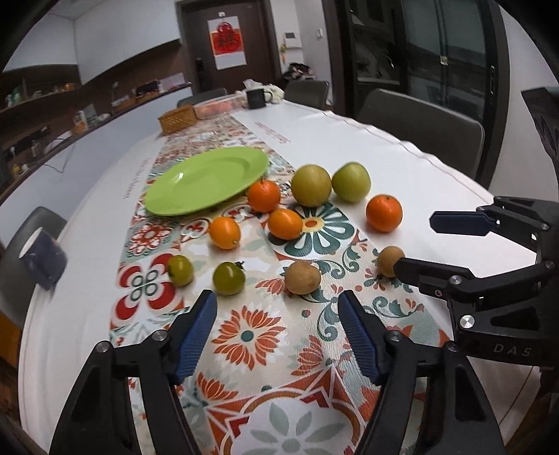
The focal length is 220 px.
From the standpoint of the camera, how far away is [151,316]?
0.567 ft

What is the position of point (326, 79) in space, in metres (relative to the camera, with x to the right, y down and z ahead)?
(0.482, -1.531, 1.628)

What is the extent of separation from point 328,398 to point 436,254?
0.576ft

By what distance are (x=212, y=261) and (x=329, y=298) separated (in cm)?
12.2

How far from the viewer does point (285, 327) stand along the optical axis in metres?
0.156

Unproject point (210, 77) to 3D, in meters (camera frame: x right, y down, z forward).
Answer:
(-0.733, -1.759, 1.799)

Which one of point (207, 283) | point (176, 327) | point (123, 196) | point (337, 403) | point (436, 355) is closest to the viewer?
point (436, 355)

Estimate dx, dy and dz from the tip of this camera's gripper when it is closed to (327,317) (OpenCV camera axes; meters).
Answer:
(0.040, 0.027, 0.026)

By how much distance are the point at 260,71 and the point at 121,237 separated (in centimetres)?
252.5

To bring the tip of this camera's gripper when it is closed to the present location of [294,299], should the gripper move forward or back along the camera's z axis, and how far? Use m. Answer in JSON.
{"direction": "forward", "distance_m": 0.043}

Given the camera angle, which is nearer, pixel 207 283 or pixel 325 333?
pixel 325 333

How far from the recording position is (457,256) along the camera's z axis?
0.565 feet

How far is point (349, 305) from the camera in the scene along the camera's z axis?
0.101 meters

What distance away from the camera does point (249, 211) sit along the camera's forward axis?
270 mm

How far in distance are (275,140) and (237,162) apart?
143 mm

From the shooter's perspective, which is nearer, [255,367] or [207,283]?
[255,367]

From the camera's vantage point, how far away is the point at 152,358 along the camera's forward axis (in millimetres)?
59

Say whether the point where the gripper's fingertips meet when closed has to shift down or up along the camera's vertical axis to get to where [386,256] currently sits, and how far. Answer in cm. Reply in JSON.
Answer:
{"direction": "up", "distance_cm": 1.9}

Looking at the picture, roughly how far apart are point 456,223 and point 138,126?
2217mm

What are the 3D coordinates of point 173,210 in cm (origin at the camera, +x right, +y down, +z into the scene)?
(-14.4, -3.8, 27.1)

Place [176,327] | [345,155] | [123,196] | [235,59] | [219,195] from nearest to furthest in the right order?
[176,327] < [219,195] < [345,155] < [123,196] < [235,59]

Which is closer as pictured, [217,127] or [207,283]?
[207,283]

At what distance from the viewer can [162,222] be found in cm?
28.3

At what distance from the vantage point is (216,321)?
6.54 inches

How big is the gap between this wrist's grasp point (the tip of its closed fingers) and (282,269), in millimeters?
68

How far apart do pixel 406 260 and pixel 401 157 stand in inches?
13.03

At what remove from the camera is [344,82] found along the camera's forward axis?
153.8 cm
